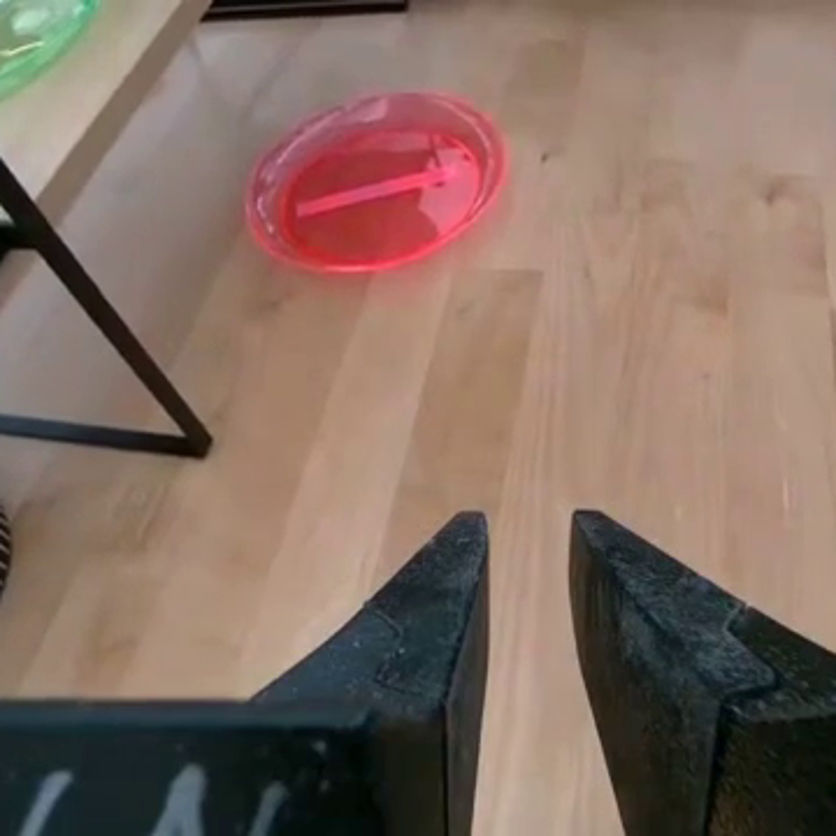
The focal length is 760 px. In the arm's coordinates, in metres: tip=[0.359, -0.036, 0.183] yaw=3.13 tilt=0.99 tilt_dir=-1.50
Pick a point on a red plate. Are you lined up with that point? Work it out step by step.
Red plate: pixel (379, 179)
Spot straight below the gripper: (559, 799)
Gap right in the image: about -0.083 m
Gap up in the image: about 0.343 m
Image right, in the arm's axes = (cos(yaw), sin(yaw)) = (cos(3.13), sin(3.13)) = (-1.000, 0.012)
Image up, in the arm's axes = (-sin(yaw), cos(yaw)) = (-0.012, -1.000)
Move = gap right * image right + gap up * image up = -0.083 * (-1.000, 0.012) + 0.343 * (-0.012, -1.000) = (0.079, -0.344) m
Target = tip + move = (0.359, -0.036) + (0.079, -0.344) = (0.438, -0.380) m
Distance to move = sqrt(0.079^2 + (-0.344)^2) = 0.353 m
Lined up (within 0.02 m)? 0.353 >= 0.02, so no
